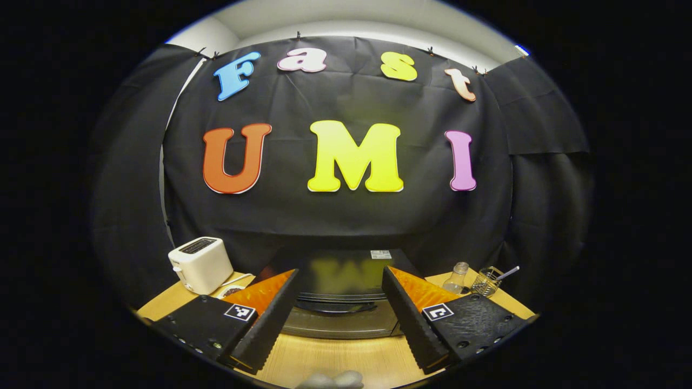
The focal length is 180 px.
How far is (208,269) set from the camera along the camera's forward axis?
0.343 metres

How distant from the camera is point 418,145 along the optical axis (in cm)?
56.4

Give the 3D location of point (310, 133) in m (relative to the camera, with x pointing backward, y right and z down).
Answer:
(-0.539, -0.117, -0.252)

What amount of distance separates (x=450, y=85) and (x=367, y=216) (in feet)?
2.590

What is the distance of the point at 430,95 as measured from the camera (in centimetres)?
55.7

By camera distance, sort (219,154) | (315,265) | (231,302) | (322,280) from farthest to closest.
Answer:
1. (219,154)
2. (315,265)
3. (322,280)
4. (231,302)

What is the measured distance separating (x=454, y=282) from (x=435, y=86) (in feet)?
2.769

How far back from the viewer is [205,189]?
497 mm

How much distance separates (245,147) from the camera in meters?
0.519

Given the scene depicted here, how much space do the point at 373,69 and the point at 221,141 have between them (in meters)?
0.700

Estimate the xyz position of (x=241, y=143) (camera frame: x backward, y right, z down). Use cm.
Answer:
(-51.6, -37.4, -22.7)

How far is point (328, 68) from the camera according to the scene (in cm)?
51.8

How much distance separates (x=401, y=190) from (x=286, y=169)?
394 millimetres

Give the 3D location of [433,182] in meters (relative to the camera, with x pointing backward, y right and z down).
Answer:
(-0.567, 0.322, -0.065)

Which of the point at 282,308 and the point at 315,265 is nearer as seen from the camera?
the point at 282,308

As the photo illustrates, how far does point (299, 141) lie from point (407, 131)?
389mm

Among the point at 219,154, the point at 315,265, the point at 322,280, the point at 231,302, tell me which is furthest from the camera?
the point at 219,154

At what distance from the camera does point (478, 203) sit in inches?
22.43

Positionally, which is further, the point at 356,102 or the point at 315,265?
the point at 356,102

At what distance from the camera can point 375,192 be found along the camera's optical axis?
1.835ft

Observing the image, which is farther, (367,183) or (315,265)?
(367,183)

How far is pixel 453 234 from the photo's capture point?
59.1 cm

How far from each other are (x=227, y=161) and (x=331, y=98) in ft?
1.525
